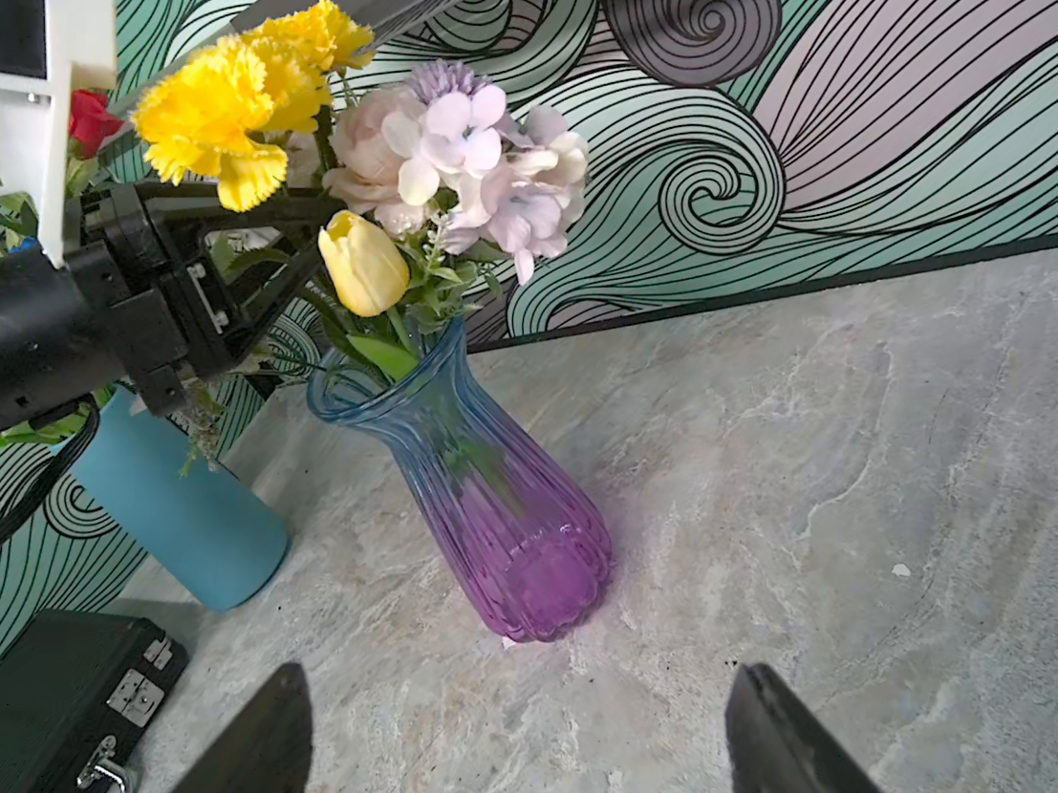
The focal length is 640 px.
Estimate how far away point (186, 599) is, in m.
0.675
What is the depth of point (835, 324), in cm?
53.2
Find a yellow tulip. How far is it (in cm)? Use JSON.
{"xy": [363, 259], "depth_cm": 27.0}
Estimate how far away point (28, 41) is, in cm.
21.2
